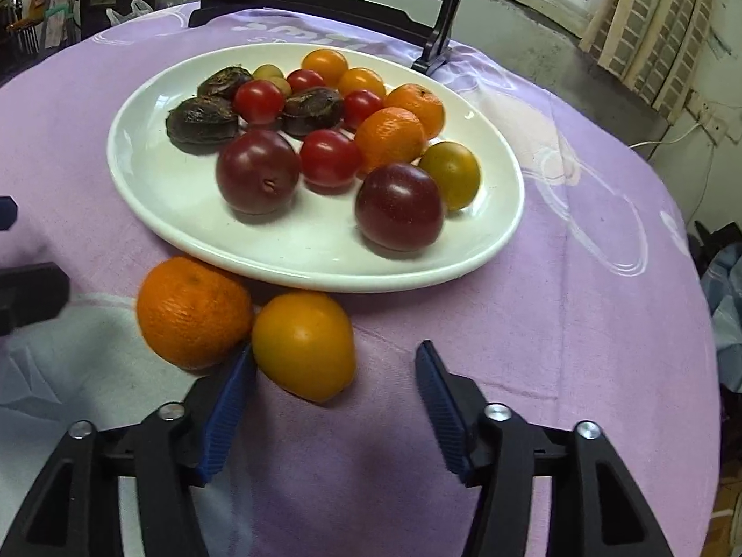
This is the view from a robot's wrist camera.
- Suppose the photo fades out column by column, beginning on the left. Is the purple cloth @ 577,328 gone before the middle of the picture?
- No.
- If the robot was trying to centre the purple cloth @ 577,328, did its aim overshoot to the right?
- No.
